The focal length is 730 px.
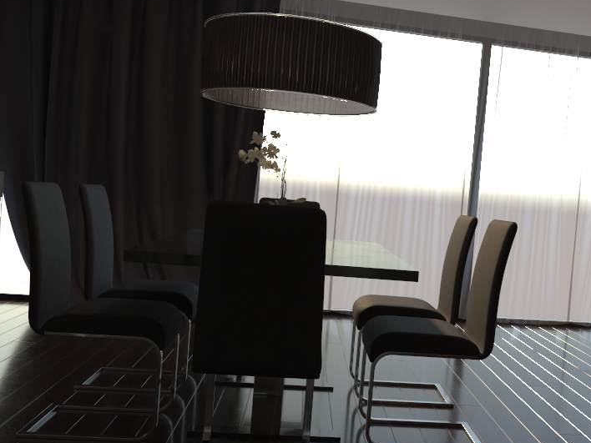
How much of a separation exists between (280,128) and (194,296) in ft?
8.79

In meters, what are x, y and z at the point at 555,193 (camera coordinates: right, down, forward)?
(2.31, -0.26, 6.32)

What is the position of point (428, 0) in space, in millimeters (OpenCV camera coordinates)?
(977, -1625, 5337)

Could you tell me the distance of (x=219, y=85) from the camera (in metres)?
3.14

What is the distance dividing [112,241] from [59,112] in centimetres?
220

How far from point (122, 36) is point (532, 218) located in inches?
144

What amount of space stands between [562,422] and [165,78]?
12.9ft

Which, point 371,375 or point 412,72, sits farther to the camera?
point 412,72

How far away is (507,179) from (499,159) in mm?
200

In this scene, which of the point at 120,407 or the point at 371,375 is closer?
the point at 371,375

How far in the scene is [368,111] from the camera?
346cm

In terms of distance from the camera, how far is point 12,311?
554 cm

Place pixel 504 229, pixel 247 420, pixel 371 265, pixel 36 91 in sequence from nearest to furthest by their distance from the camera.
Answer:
1. pixel 371 265
2. pixel 504 229
3. pixel 247 420
4. pixel 36 91

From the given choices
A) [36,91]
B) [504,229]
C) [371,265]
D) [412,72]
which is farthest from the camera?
[412,72]

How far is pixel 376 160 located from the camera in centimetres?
621

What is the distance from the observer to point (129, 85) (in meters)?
5.86

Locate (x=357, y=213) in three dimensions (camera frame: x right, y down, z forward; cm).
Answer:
(53, -7, 618)

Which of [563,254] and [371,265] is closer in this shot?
[371,265]

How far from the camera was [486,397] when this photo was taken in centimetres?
382

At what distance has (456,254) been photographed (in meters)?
3.68

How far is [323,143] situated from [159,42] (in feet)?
4.84

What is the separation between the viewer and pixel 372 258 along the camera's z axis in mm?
3088

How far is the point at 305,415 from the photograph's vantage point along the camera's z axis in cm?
289
